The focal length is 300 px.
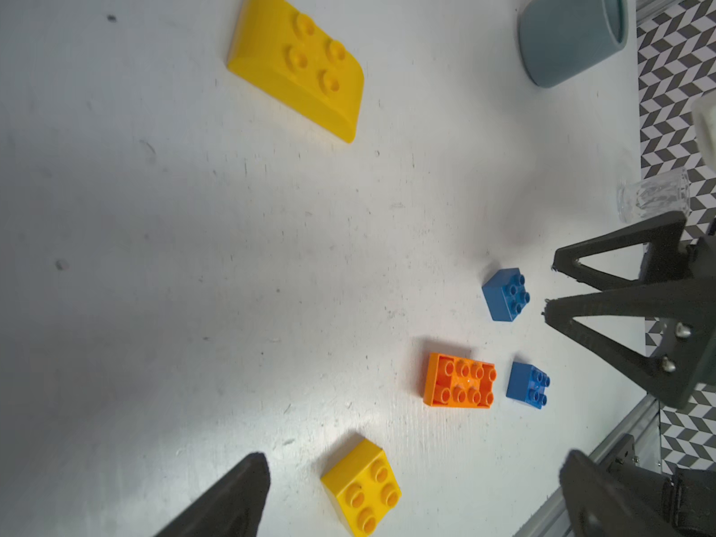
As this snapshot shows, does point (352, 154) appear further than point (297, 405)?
Yes

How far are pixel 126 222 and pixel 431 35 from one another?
0.23 m

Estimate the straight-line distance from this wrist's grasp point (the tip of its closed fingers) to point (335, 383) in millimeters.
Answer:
84

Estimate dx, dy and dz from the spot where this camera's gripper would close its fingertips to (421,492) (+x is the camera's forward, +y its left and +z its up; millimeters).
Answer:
(107, -32, -91)

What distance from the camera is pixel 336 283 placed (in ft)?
0.58

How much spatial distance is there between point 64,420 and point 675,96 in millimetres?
917

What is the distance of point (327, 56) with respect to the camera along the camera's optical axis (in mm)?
161

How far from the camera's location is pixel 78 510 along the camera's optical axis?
0.12 meters

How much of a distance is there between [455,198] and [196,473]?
224 millimetres

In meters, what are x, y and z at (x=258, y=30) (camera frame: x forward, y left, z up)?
(0.151, 0.044, 0.101)

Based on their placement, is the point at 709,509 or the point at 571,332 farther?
the point at 709,509

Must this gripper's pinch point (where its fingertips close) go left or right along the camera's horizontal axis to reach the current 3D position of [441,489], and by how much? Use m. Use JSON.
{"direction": "right", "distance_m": 0.050}

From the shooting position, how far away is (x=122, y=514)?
0.399 ft

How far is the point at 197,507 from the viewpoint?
0.07 metres

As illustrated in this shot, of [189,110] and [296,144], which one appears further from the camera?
[296,144]

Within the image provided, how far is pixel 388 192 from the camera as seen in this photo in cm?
20.0

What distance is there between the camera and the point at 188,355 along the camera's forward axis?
0.14 meters

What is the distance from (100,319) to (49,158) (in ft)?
0.18

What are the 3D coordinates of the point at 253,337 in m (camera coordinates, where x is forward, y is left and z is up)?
(0.151, 0.049, -0.032)

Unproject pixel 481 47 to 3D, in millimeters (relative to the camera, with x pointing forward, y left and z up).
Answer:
(268, -112, 185)

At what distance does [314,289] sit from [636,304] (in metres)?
0.17

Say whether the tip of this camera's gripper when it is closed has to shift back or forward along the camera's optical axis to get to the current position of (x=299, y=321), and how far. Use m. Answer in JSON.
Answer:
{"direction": "forward", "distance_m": 0.072}

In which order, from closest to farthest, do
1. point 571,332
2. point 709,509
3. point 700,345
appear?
point 700,345, point 571,332, point 709,509

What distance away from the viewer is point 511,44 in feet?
0.98

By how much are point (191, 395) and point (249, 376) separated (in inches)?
0.93

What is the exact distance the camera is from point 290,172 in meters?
0.17

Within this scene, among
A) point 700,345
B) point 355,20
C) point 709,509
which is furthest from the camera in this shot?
point 709,509
